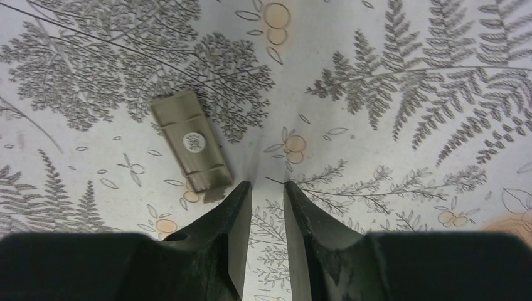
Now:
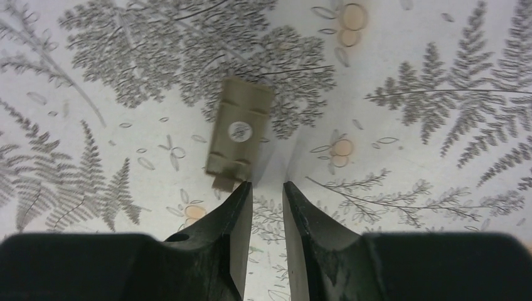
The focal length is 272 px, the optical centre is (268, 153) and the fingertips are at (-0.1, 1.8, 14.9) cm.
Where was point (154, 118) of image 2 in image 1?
[107, 138]
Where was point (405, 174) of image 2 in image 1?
[363, 162]
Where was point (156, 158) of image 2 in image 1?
[117, 177]
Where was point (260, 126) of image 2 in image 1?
[209, 133]
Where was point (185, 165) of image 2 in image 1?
[146, 180]
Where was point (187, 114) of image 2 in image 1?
[138, 130]
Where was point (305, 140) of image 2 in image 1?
[257, 141]
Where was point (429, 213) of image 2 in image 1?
[395, 198]
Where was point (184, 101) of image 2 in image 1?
[133, 118]
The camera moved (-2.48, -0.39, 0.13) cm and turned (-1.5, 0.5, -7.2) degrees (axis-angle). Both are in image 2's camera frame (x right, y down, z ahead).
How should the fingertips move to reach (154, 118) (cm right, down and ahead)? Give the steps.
In image 1: (107, 138)
Lens distortion: small
Corrected for the turn = (107, 138) rotated by (1.5, -0.5, 7.2) degrees = (107, 110)
Disparity in x = 107 - 154 = -47 px
Pixels from centre = 107 - 268 = -161 px
Depth = (focal length · move right - pixels from centre · move ahead) / disparity = (272 · (-2.48) - (-161) · 0.13) / (-47) = (-674.56 - (-20.93)) / (-47) = -653.63 / (-47) = 13.9 cm
Right of the camera = (x - centre x) · depth / focal length = (154 - 268) · 13.9 / 272 = -5.8 cm
Down from the camera = (y - centre y) · depth / focal length = (118 - 153) · 13.9 / 272 = -1.8 cm
Offset = (right, down, depth) - fingertips = (-5.8, -1.8, 13.9) - (-0.1, 1.8, 14.9) = (-5.7, -3.6, -1.0) cm
Between the fingers? no
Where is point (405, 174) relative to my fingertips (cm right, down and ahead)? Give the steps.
In image 1: (363, 162)
Lens distortion: small
Corrected for the turn = (363, 162) rotated by (1.5, -0.5, 7.2) degrees = (359, 167)
Disparity in x = 359 - 405 = -46 px
Pixels from centre = 359 - 268 = 91 px
Depth = (focal length · move right - pixels from centre · move ahead) / disparity = (272 · (-2.48) - 91 · 0.13) / (-46) = (-674.56 - 11.83) / (-46) = -686.39 / (-46) = 14.9 cm
Right of the camera = (x - centre x) · depth / focal length = (405 - 268) · 14.9 / 272 = 7.5 cm
Down from the camera = (y - centre y) · depth / focal length = (174 - 153) · 14.9 / 272 = 1.2 cm
Offset = (right, down, depth) - fingertips = (7.5, 1.2, 14.9) - (-0.1, 1.8, 14.9) = (7.6, -0.6, 0.0) cm
Between the fingers? no
